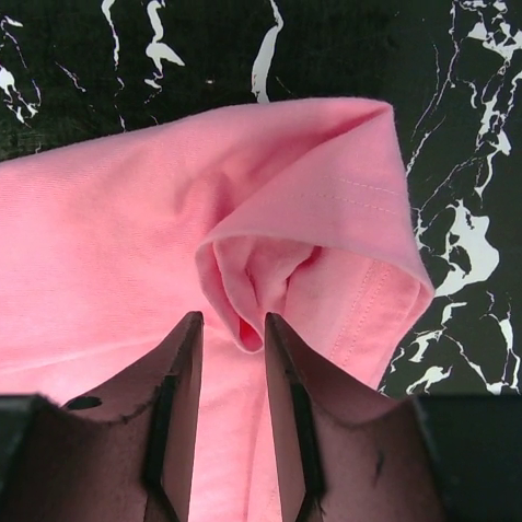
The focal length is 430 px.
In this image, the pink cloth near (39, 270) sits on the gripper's left.
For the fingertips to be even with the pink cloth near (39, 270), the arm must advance 27 mm.
